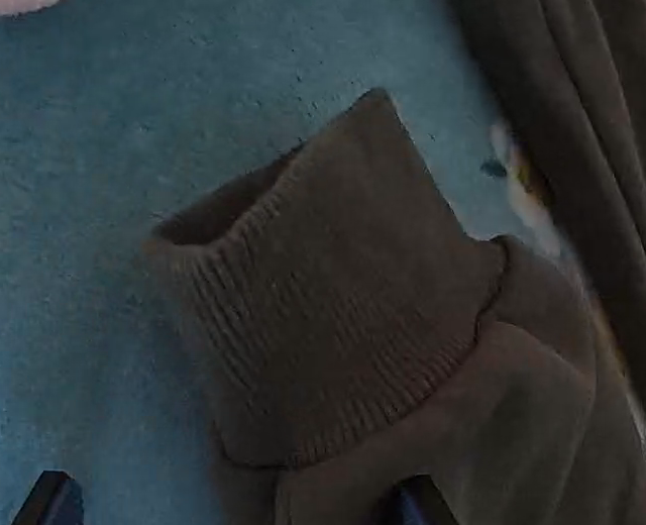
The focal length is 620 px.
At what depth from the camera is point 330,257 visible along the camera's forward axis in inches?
4.58

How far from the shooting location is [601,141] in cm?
21.5

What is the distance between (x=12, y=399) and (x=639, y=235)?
0.747 ft

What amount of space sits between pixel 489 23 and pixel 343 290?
0.452 ft

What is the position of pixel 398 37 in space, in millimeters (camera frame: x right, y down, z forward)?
(26, -74, 193)

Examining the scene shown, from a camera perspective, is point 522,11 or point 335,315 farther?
point 522,11

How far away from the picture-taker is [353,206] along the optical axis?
0.391 feet

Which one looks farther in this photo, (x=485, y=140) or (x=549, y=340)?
(x=485, y=140)

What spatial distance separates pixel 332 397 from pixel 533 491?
0.07m

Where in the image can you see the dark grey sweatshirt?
[606, 235]

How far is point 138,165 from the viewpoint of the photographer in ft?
0.45

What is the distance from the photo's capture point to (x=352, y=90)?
17.7 cm

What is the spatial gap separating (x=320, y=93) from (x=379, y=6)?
0.05 metres

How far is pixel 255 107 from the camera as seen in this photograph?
0.16m

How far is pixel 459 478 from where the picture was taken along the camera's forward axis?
0.13 meters

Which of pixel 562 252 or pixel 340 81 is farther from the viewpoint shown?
pixel 562 252

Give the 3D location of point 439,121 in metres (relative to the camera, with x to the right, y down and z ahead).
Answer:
(0.039, -0.046, 0.198)

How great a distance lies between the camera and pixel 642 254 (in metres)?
0.23
